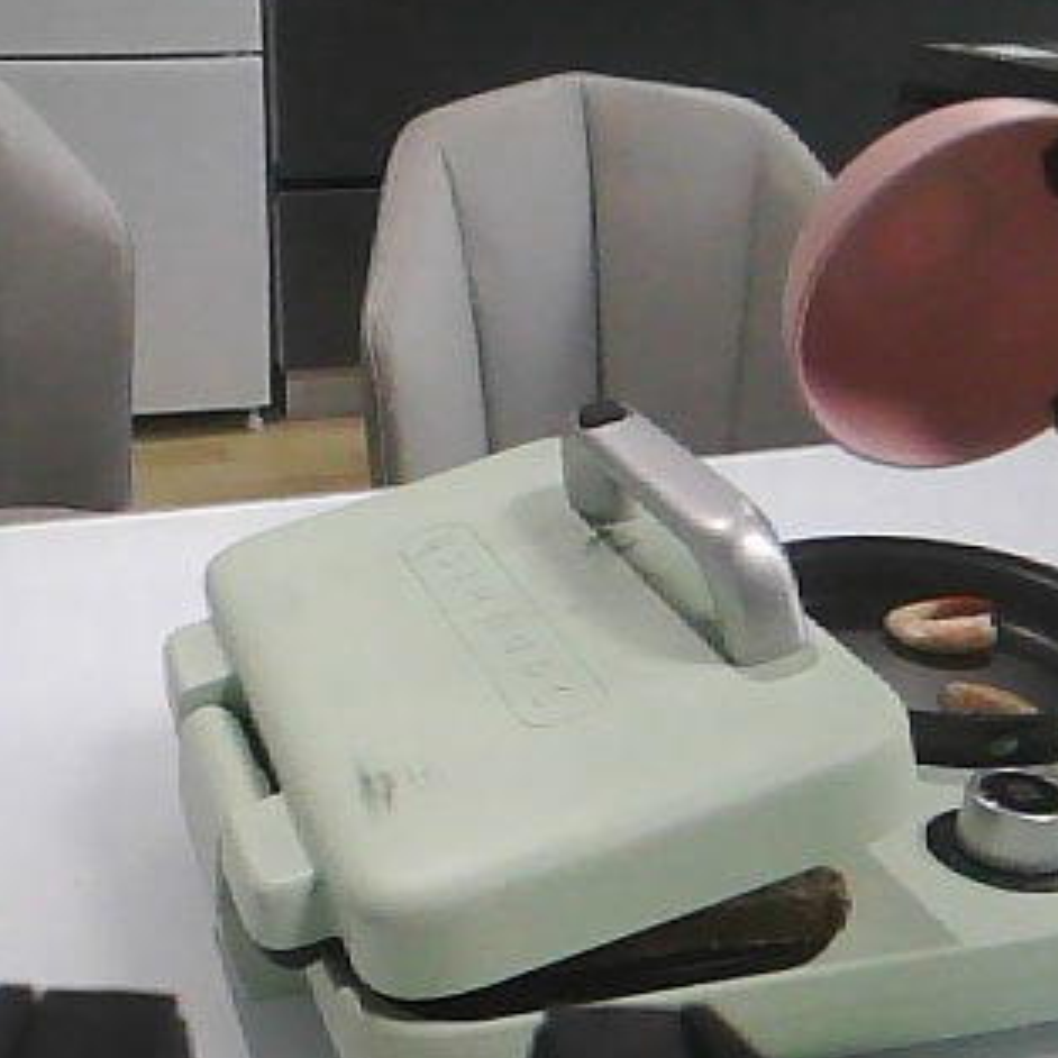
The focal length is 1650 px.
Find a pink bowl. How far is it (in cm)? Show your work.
Position in the image: (958, 298)
Edge pixels: (952, 461), (983, 102)
Size in the image = √((983 - 952)² + (461 - 102)²) = 360 px
True size ≈ 13.0 cm
Distance = focal length × true size / size in the image = 1650 × 13.0 / 360 = 59.6 cm
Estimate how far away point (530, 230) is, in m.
1.430
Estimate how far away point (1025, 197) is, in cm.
55.6
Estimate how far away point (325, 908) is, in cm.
45.5
